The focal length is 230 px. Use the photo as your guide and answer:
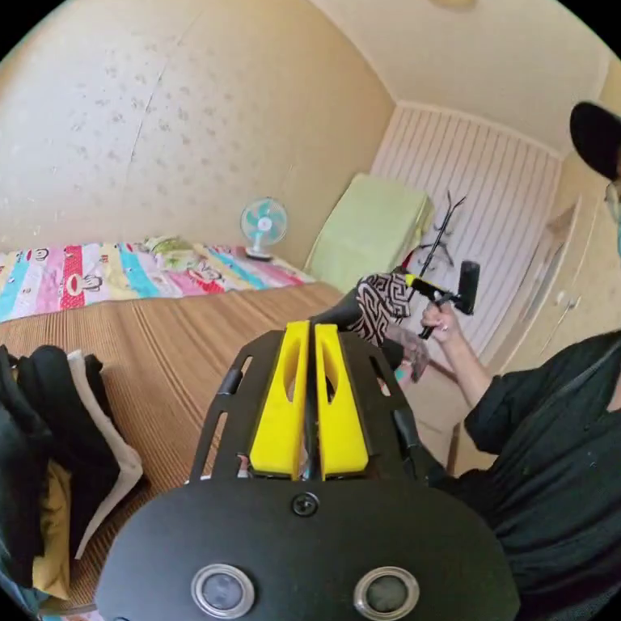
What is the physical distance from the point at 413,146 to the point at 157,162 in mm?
2775

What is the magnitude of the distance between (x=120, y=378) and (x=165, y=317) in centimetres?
36.3

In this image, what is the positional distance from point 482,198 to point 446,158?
0.647m

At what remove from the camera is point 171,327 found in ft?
2.588

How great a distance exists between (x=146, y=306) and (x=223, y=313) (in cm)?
35.0

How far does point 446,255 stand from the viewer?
2397mm

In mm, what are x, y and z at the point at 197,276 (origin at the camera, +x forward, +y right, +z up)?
(1255, -665, 210)

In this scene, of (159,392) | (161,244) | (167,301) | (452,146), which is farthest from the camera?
(452,146)

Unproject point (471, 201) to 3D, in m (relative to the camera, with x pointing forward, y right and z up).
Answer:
(2.115, 1.864, 1.309)

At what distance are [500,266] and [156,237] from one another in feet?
11.097

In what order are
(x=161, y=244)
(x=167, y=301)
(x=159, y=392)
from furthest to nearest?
(x=161, y=244) > (x=167, y=301) > (x=159, y=392)

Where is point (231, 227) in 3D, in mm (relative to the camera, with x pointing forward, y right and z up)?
(1862, -682, 725)

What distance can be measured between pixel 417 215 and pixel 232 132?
1973 millimetres

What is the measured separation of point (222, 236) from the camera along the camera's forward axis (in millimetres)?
1844

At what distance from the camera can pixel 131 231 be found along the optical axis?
1.261m

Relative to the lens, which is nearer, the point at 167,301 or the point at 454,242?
the point at 167,301

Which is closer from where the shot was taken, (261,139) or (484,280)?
(261,139)

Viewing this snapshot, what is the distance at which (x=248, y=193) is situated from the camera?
179.6cm

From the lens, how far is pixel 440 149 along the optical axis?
2.141m

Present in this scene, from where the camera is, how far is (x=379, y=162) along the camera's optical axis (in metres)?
2.555

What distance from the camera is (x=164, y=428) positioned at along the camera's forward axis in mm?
449

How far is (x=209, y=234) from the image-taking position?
174.5 cm
